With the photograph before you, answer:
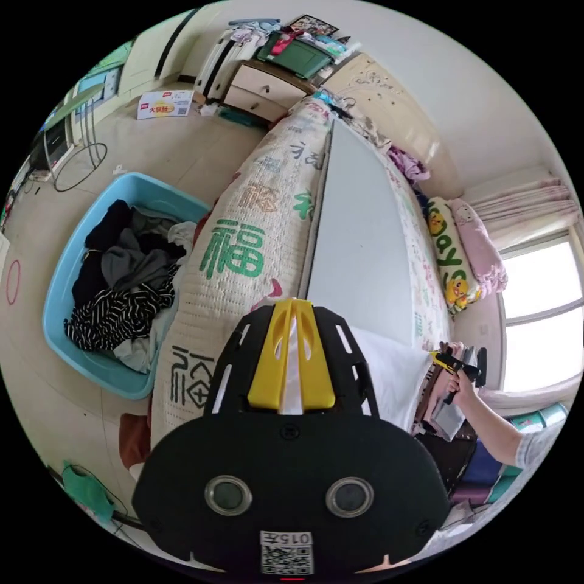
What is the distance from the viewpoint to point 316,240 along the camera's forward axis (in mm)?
323

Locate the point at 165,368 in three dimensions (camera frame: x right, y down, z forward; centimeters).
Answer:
(-17.8, 9.7, 18.1)

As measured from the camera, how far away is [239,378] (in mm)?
67

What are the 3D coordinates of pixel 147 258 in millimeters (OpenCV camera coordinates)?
(-457, -122, 402)

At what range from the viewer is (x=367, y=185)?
55.2cm

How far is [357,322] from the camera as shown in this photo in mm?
340

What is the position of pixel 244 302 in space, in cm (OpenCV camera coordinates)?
(-7.2, 0.6, 23.8)

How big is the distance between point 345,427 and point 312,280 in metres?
0.26

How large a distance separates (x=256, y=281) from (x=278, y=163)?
1.077 feet

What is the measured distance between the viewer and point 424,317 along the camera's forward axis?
25.52 inches

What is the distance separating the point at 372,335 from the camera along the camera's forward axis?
359mm

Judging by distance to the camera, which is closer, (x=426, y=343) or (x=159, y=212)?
(x=159, y=212)

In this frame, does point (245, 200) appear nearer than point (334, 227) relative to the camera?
Yes

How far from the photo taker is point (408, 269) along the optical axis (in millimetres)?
592

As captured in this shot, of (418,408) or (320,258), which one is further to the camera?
(418,408)

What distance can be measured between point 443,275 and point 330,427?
1611mm

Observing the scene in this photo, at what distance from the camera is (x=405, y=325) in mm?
477

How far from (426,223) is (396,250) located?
1.26 metres

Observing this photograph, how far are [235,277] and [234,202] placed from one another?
0.494 feet

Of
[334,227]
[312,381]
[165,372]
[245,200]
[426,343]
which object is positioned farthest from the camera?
[426,343]

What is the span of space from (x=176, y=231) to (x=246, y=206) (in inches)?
14.81

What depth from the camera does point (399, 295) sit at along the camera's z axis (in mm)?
483

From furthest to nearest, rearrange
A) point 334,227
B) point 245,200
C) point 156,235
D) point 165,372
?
point 156,235, point 334,227, point 245,200, point 165,372
